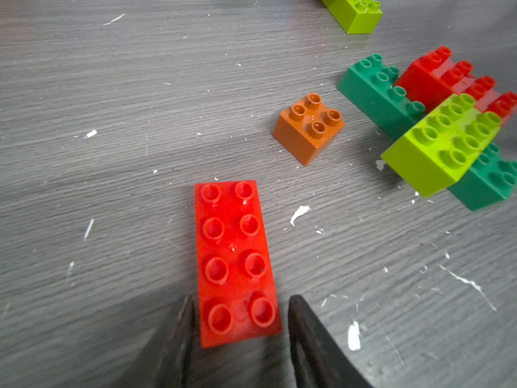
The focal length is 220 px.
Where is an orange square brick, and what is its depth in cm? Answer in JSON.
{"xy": [308, 127], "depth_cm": 13.3}
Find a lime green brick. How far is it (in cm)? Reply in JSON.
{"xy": [435, 152], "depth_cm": 11.4}
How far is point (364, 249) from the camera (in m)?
0.122
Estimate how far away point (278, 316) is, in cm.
8.1
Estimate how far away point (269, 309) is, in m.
0.079
